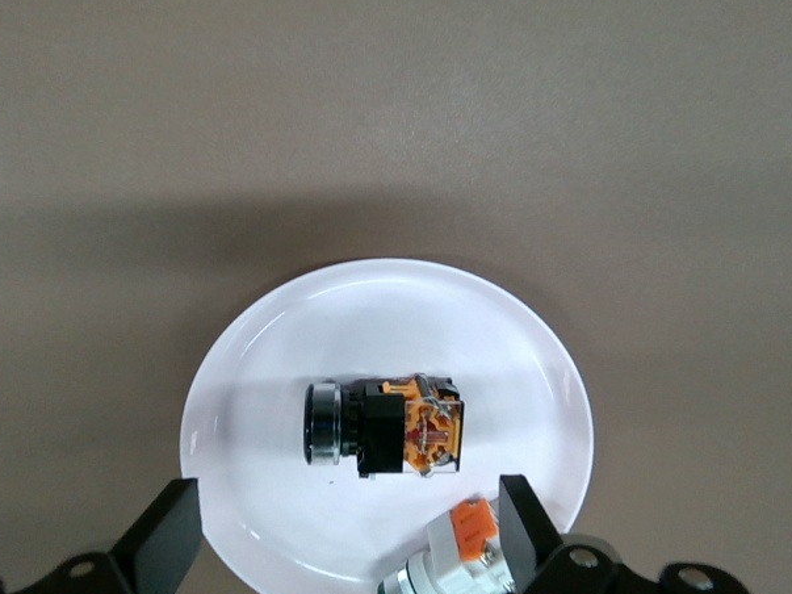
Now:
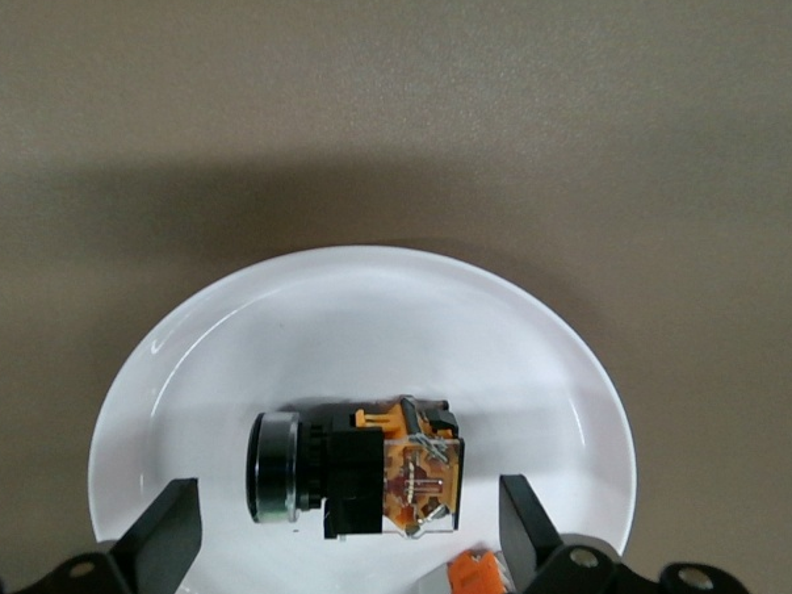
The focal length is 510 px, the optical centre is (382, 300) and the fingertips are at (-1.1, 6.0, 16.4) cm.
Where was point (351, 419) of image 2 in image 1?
[379, 388]
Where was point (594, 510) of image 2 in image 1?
[562, 458]
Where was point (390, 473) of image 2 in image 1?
[409, 426]
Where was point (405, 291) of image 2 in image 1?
[419, 292]
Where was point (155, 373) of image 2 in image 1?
[230, 356]
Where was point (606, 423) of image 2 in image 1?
[571, 396]
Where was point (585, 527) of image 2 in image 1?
[555, 471]
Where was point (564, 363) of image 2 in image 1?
[539, 348]
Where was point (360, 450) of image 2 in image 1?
[387, 409]
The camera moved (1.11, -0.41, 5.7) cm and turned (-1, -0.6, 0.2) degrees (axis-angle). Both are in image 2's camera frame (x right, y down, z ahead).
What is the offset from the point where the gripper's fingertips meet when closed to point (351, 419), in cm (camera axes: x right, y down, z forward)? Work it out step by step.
Same point in image 1: (379, 388)
Lens distortion: small
With the camera's turn undone = (379, 388) rotated by (1, 0.6, -0.2) degrees = (385, 379)
Shift in y = 379 − 419 = -40 px
Pixels from centre = 379 − 300 = 79 px
Depth = (focal length × move down − pixels from centre × move ahead) ÷ shift = (510 × (-0.41) − 79 × 5.7) ÷ (-40) = (-209.1 − 450.3) ÷ (-40) = -659.4 ÷ (-40) = 16.5 cm
Right of the camera = (x − centre x) × depth ÷ focal length = (351 − 382) × 16.5 ÷ 510 = -1.0 cm
Down from the camera = (y − centre y) × depth ÷ focal length = (419 − 300) × 16.5 ÷ 510 = 3.9 cm
Offset = (right, down, depth) − fingertips = (-1.0, 3.9, 16.5) − (-1.1, 6.0, 16.4) = (0.1, -2.1, 0.1) cm
Would the fingertips close on that exact spot? no
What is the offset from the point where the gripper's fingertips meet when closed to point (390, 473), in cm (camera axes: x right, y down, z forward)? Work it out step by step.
Same point in image 1: (409, 426)
Lens distortion: small
With the camera's turn undone = (409, 426) rotated by (1, 0.6, -0.2) degrees = (415, 417)
Shift in y = 417 − 473 = -56 px
Pixels from centre = 417 − 300 = 117 px
Depth = (focal length × move down − pixels from centre × move ahead) ÷ shift = (510 × (-0.41) − 117 × 5.7) ÷ (-56) = (-209.1 − 666.9) ÷ (-56) = -876 ÷ (-56) = 15.6 cm
Right of the camera = (x − centre x) × depth ÷ focal length = (390 − 382) × 15.6 ÷ 510 = 0.2 cm
Down from the camera = (y − centre y) × depth ÷ focal length = (473 − 300) × 15.6 ÷ 510 = 5.3 cm
Offset = (right, down, depth) − fingertips = (0.2, 5.3, 15.6) − (-1.1, 6.0, 16.4) = (1.3, -0.7, -0.8) cm
Would the fingertips close on that exact spot? yes
